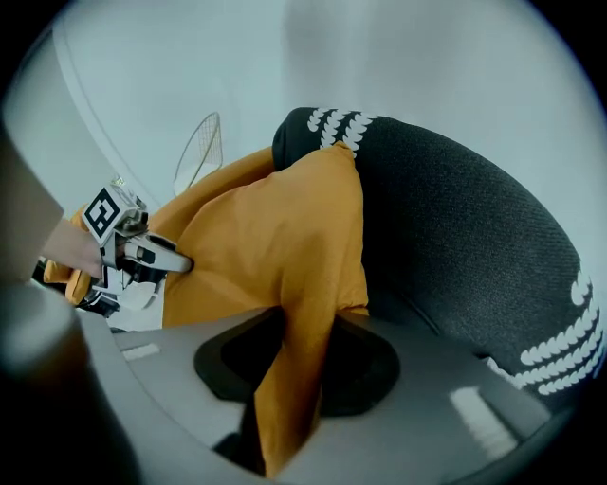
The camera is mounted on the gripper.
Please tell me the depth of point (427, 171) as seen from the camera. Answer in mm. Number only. 178
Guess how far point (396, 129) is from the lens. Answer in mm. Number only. 200
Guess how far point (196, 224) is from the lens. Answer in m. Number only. 0.205
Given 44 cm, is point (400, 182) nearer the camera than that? yes
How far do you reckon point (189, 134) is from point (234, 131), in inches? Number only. 15.5
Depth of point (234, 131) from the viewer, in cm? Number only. 84.7
